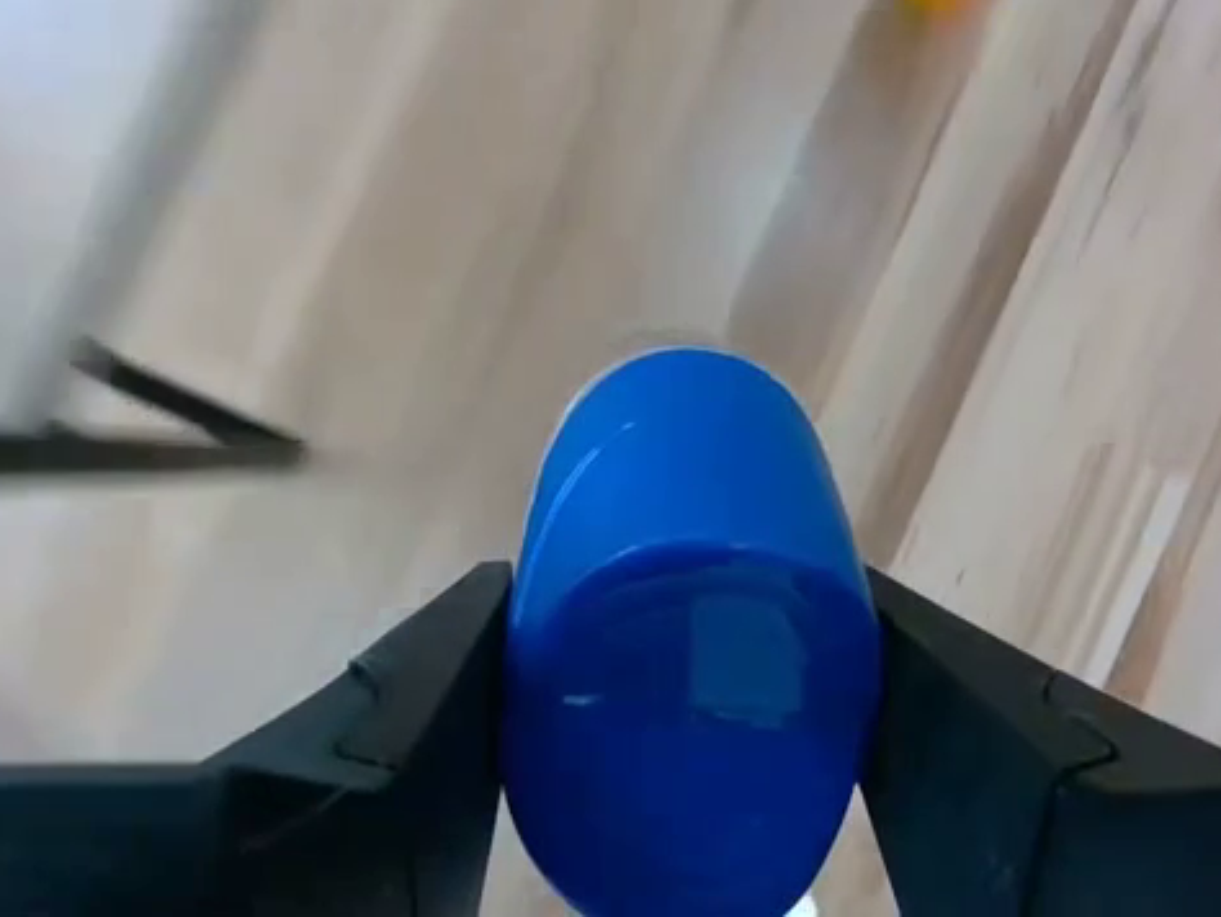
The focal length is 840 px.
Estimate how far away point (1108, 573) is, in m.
0.296
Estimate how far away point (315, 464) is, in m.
0.288
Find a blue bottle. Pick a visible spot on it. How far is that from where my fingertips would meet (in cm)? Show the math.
Where the fingertips would meet: at (688, 605), depth: about 11.0 cm
Blue bottle: at (689, 632), depth: about 8.0 cm
Ahead = object depth - fingertip depth = 8.0 - 11.0 = -3.0 cm
Right of the fingertips: about -0.3 cm
Down from the fingertips: about -0.3 cm
Straight-line distance = sqrt(ahead^2 + right^2 + down^2) = sqrt((-3.0)^2 + (-0.3)^2 + (-0.3)^2) = 3.0 cm
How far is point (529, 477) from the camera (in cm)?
29.0
